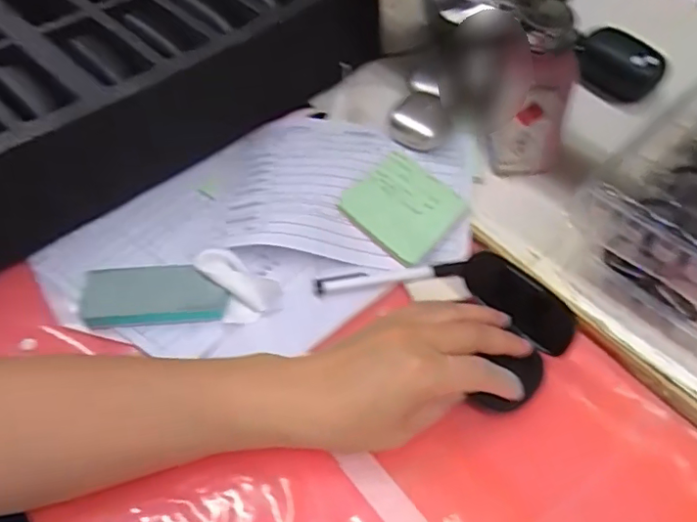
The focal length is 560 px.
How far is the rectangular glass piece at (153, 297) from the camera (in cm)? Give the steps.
Edge pixels: (78, 305), (229, 295)
Real size ~ 10.4 cm
Size in pixels = sqrt((229 - 78)**2 + (305 - 295)**2) = 151 px
Depth = focal length * real size / size in pixels = 560 * 10.4 / 151 = 38.6 cm
